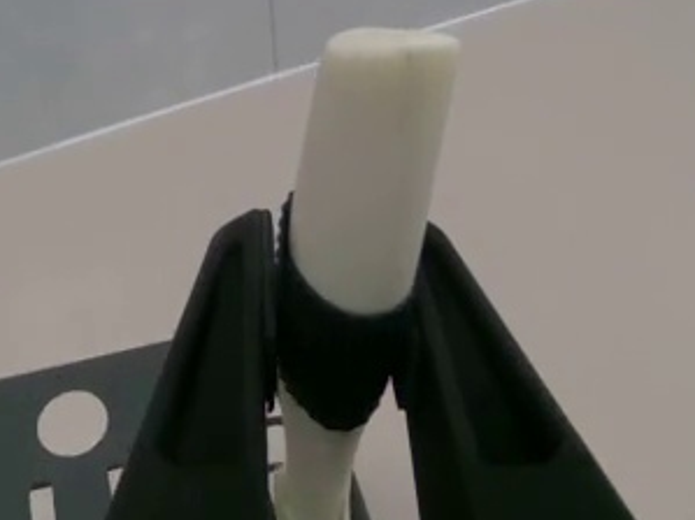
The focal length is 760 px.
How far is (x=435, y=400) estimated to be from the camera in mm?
86

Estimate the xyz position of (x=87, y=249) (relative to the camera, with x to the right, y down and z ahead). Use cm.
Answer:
(-14.6, -0.6, 41.4)

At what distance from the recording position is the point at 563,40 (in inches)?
22.09

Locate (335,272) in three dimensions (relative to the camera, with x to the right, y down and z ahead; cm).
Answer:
(-0.2, 0.2, 9.2)

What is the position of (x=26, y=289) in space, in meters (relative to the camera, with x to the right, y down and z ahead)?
(-0.174, 0.016, 0.395)

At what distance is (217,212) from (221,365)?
0.349 meters

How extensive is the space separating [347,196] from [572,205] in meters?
0.379

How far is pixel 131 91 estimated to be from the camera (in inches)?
19.16

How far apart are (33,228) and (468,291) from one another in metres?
0.384

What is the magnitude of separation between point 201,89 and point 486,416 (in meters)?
0.461

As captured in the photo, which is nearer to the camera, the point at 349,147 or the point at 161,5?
the point at 349,147

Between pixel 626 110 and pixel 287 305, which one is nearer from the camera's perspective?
pixel 287 305

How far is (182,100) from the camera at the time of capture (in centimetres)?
50.8

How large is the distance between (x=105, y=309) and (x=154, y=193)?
0.296 feet

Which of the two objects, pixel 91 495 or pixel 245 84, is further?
pixel 245 84

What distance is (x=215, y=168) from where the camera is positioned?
0.457m

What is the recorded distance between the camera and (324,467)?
12.0 centimetres

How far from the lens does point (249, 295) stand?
0.319ft

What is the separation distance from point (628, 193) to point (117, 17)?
319mm

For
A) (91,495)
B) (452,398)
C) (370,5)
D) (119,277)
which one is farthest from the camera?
(370,5)

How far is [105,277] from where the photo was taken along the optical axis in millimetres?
399

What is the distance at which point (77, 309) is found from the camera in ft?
1.259

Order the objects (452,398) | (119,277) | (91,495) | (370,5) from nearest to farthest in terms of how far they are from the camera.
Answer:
1. (452,398)
2. (91,495)
3. (119,277)
4. (370,5)
